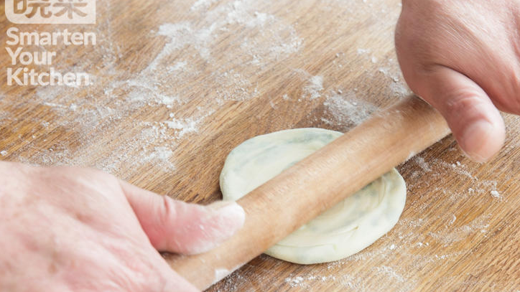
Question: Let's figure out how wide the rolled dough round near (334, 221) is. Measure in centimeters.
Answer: Roughly 9.2 cm.

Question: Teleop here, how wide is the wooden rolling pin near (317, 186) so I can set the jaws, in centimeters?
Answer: Roughly 2.7 cm.

